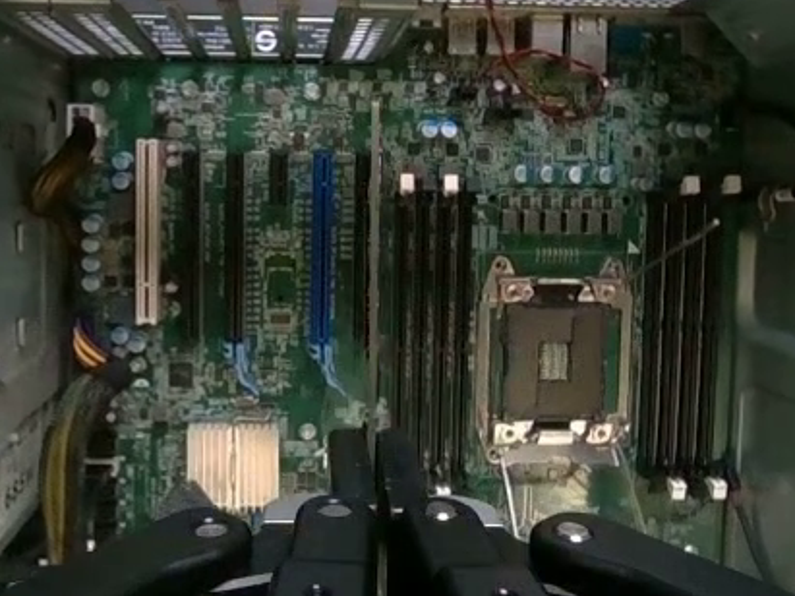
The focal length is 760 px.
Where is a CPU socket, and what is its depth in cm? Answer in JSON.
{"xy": [550, 364], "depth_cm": 37.4}
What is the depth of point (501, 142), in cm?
36.7
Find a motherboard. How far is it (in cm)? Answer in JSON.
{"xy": [426, 287], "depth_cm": 36.9}
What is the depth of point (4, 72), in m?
0.289
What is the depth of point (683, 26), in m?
0.366
